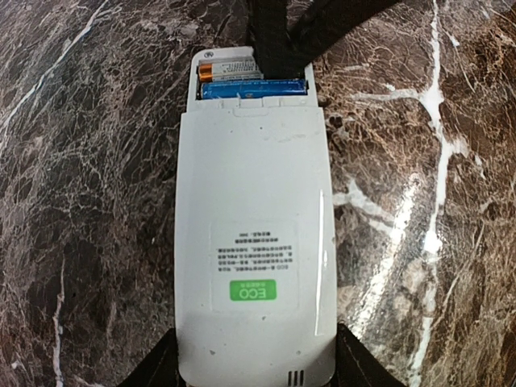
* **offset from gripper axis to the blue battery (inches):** left: 0.2, then up: 3.3
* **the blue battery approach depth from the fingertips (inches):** 2.0
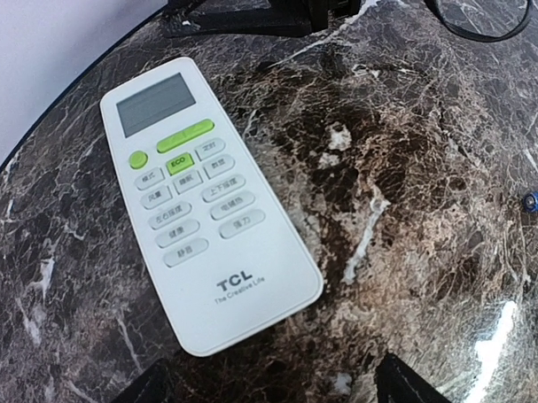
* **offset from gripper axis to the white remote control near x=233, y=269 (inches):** left: 0.6, then up: 1.1
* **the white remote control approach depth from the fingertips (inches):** 1.0
